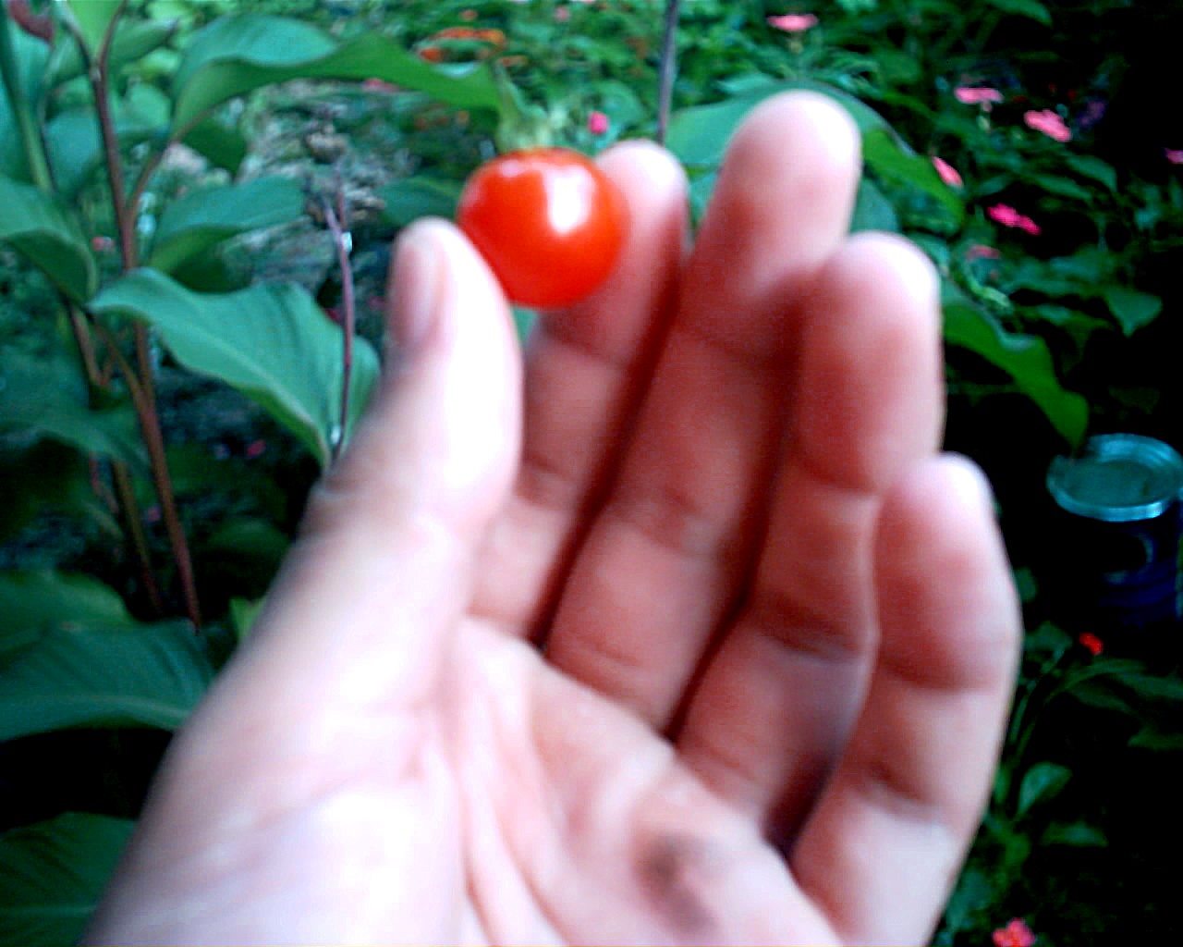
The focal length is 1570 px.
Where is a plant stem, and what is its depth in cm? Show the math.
Pixel: (140, 329)
Edges: (113, 17), (198, 628)
Apparent size = sqrt((198 - 113)^2 + (628 - 17)^2) = 617 px
True size ≈ 27.8 cm
Distance = focal length * true size / apparent size = 1570 * 27.8 / 617 = 70.7 cm
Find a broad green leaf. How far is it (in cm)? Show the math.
Pixel: (308, 55)
Edges: (182, 60), (493, 72)
Apparent size = sqrt((493 - 182)^2 + (72 - 60)^2) = 311 px
True size ≈ 12.6 cm
Distance = focal length * true size / apparent size = 1570 * 12.6 / 311 = 63.6 cm
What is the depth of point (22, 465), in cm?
81.4
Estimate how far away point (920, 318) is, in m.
0.518
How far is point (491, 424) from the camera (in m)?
0.489
